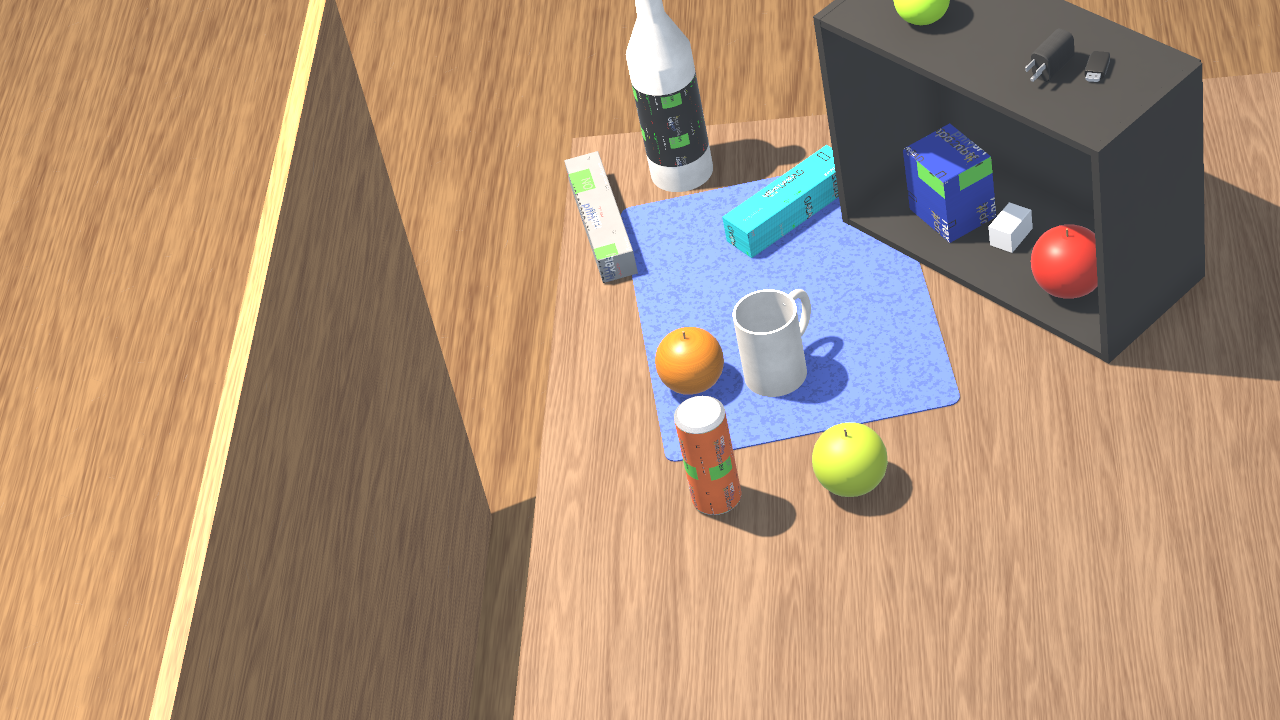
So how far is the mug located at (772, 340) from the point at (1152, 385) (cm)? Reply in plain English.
The point at (1152, 385) lies at a distance from the mug located at (772, 340) of about 41 centimetres.
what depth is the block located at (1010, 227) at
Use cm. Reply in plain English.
The block located at (1010, 227) is at a depth of 291 centimetres.
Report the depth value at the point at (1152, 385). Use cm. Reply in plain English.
From the lens, the point at (1152, 385) is about 277 centimetres away.
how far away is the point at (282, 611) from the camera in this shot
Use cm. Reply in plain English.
The z-distance from the camera to the point at (282, 611) is 268 centimetres.
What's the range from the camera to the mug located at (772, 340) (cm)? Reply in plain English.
In camera coordinates, the mug located at (772, 340) has a depth of 278 centimetres.
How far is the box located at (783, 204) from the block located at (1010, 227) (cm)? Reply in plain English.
The box located at (783, 204) and the block located at (1010, 227) are 27 centimetres apart.
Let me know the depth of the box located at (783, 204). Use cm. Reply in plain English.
The distance from the camera to the box located at (783, 204) is 300 centimetres.
